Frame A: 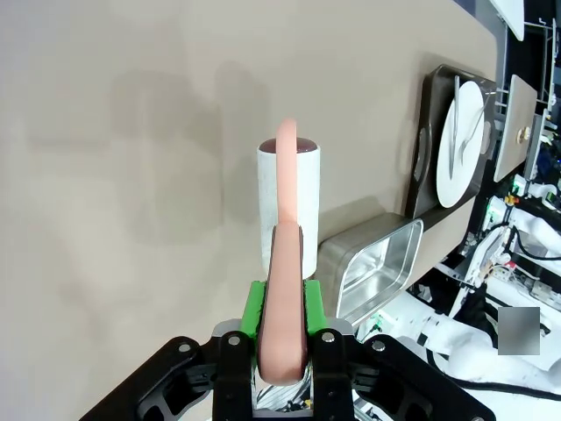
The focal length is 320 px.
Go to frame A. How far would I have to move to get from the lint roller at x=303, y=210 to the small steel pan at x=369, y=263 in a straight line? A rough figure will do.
32 centimeters
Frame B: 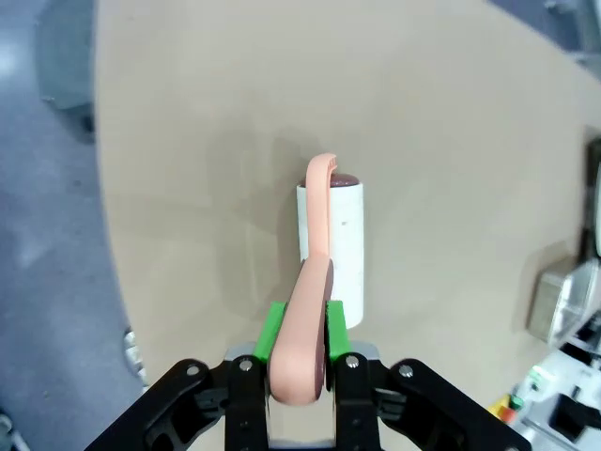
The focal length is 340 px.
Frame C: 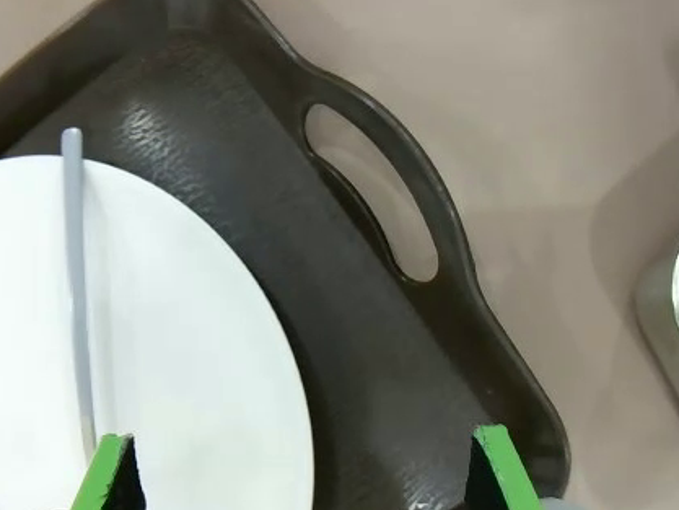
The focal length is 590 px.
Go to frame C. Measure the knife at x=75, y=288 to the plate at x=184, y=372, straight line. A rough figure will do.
6 centimeters
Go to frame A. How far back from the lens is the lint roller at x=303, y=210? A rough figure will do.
20 centimeters
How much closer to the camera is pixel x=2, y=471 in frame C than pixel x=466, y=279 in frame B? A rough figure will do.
13 centimeters
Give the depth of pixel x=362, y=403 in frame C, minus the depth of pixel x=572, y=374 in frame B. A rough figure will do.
-47 centimeters
